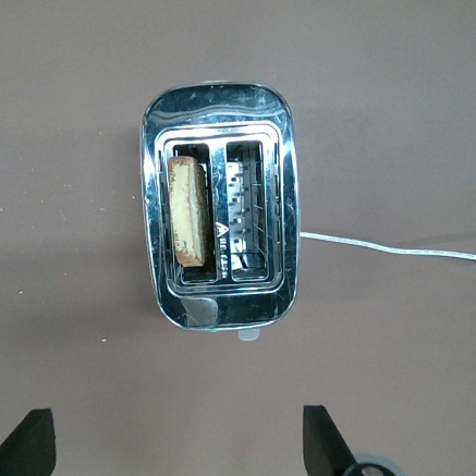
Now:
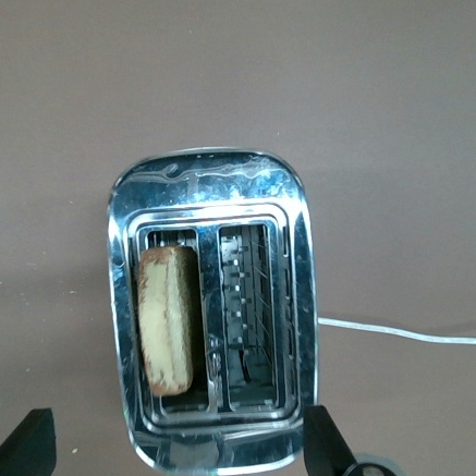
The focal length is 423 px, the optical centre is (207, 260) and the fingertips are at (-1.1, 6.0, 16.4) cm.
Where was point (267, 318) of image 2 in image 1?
[261, 217]
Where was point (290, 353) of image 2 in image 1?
[277, 239]
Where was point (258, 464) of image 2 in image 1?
[253, 322]
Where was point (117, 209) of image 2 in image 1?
[149, 127]
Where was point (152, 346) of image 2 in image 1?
[179, 222]
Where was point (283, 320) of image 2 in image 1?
[273, 214]
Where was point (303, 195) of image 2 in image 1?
[290, 119]
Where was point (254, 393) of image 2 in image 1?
[250, 273]
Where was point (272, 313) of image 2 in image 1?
[265, 210]
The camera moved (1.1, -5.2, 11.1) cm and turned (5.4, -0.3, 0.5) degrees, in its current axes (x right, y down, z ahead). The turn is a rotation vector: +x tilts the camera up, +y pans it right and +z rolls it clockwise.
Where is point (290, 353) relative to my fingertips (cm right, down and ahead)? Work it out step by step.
In image 1: (277, 239)
Lens distortion: small
With the camera's turn undone = (277, 239) rotated by (-5.4, 0.3, -0.5) degrees = (279, 278)
Parallax in y = 278 - 353 = -75 px
Pixels from centre = 278 - 260 = 18 px
Depth = (focal length × move down - pixels from centre × move ahead) / parallax = (423 × (-5.2) - 18 × 11.1) / (-75) = (-2199.6 - 199.8) / (-75) = -2399.4 / (-75) = 32.0 cm
Right of the camera = (x - centre x) × depth / focal length = (290 - 207) × 32.0 / 423 = 6.3 cm
Down from the camera = (y - centre y) × depth / focal length = (353 - 260) × 32.0 / 423 = 7.0 cm
Offset = (right, down, depth) - fingertips = (6.3, 7.0, 32.0) - (-1.1, 6.0, 16.4) = (7.4, 1.0, 15.6) cm
Between the fingers? no
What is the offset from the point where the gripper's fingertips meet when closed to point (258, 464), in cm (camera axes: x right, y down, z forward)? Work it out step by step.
In image 1: (253, 322)
Lens distortion: small
With the camera's turn undone = (253, 322) rotated by (-5.4, 0.3, -0.5) degrees = (257, 363)
Parallax in y = 363 - 464 = -101 px
Pixels from centre = 363 - 260 = 103 px
Depth = (focal length × move down - pixels from centre × move ahead) / parallax = (423 × (-5.2) - 103 × 11.1) / (-101) = (-2199.6 - 1143.3) / (-101) = -3342.9 / (-101) = 33.1 cm
Right of the camera ≈ 4.1 cm
Down from the camera ≈ 16.1 cm
Offset = (right, down, depth) - fingertips = (4.1, 16.1, 33.1) - (-1.1, 6.0, 16.4) = (5.2, 10.1, 16.7) cm
Between the fingers? no
